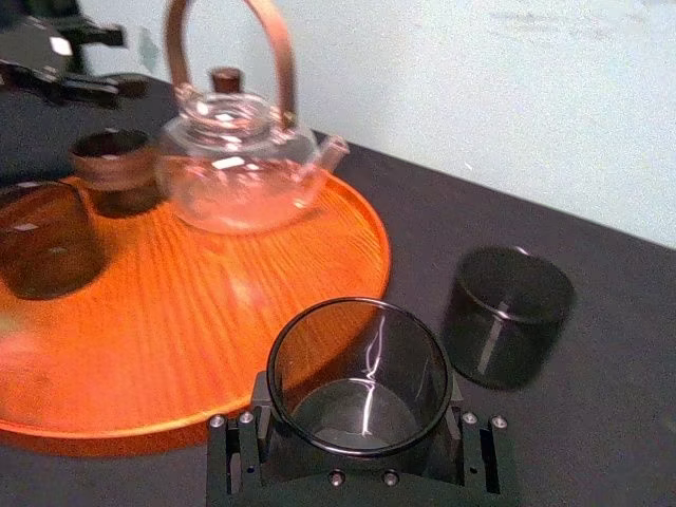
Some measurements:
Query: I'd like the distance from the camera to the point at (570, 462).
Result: The depth is 0.209 m.
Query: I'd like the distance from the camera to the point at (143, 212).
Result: The depth is 0.381 m.
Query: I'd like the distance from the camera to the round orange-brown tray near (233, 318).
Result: The depth is 0.279 m.
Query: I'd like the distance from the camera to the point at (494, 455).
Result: The depth is 0.143 m.
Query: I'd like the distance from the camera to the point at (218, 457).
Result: The depth is 0.142 m.
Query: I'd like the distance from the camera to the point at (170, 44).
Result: The depth is 0.339 m.
